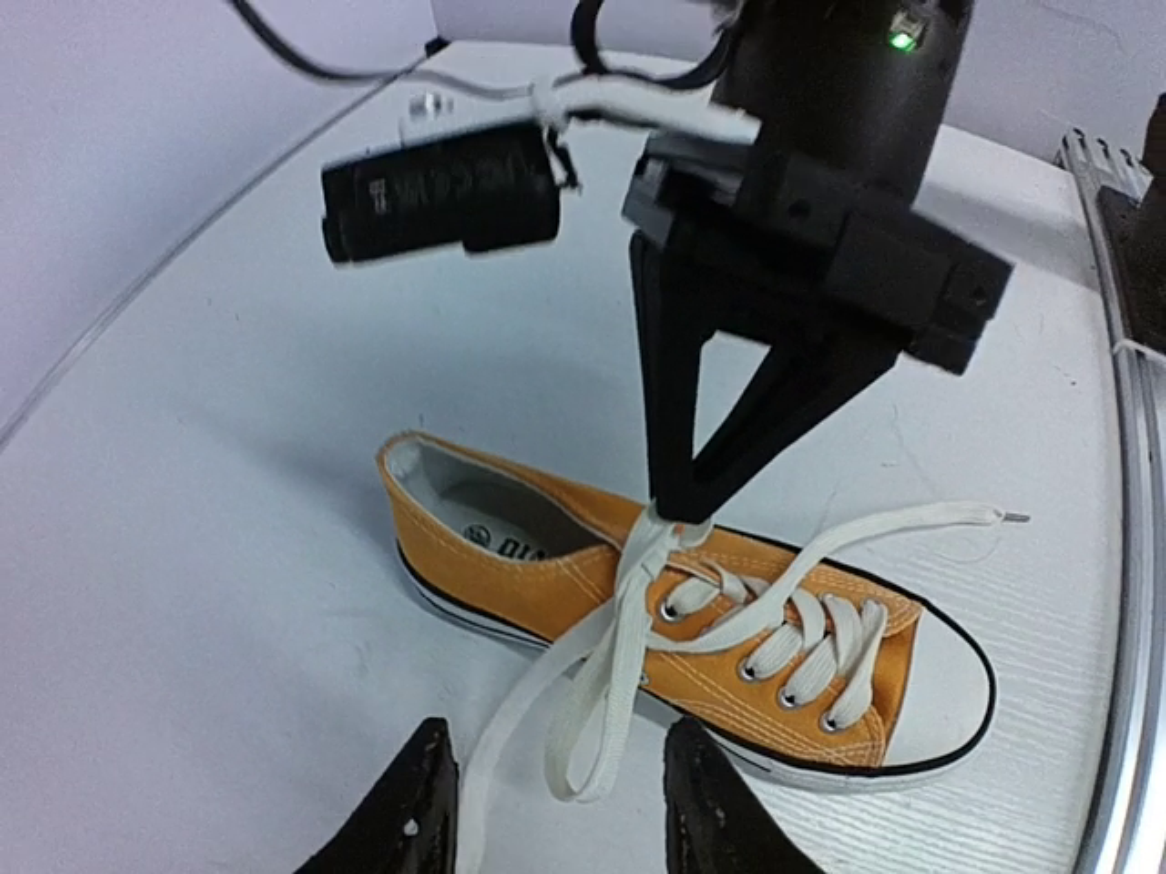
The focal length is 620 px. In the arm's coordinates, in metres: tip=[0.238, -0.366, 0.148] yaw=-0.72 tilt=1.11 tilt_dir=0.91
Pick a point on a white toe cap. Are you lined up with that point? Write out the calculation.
White toe cap: pixel (944, 714)
Going straight down, the gripper lands at: (597, 777)
Gap right in the picture: about 0.118 m
Gap up in the picture: about 0.010 m
Picture right, in the arm's axes = (cos(yaw), sin(yaw)) = (cos(-0.72), sin(-0.72)) = (0.752, -0.659)
Picture up, in the arm's axes = (-sin(yaw), cos(yaw)) = (0.659, 0.752)
Move = gap right * picture right + gap up * picture up = 0.118 * (0.752, -0.659) + 0.010 * (0.659, 0.752) = (0.095, -0.070) m
New position = tip + move = (0.238, -0.366) + (0.095, -0.070) = (0.333, -0.436) m
Distance to move = sqrt(0.095^2 + (-0.070)^2) = 0.118 m
Lined up (within 0.02 m)? 0.118 >= 0.02, so no
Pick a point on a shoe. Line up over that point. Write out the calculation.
Shoe: pixel (820, 672)
Going straight down, the gripper lands at: (597, 777)
Gap right in the picture: about 0.071 m
Gap up in the picture: about 0.029 m
Picture right, in the arm's axes = (cos(yaw), sin(yaw)) = (cos(-0.72), sin(-0.72)) = (0.752, -0.659)
Picture up, in the arm's axes = (-sin(yaw), cos(yaw)) = (0.659, 0.752)
Move = gap right * picture right + gap up * picture up = 0.071 * (0.752, -0.659) + 0.029 * (0.659, 0.752) = (0.073, -0.025) m
New position = tip + move = (0.238, -0.366) + (0.073, -0.025) = (0.311, -0.391) m
Distance to move = sqrt(0.073^2 + (-0.025)^2) = 0.077 m
Lined up before the move (within 0.02 m)? 0.077 >= 0.02, so no
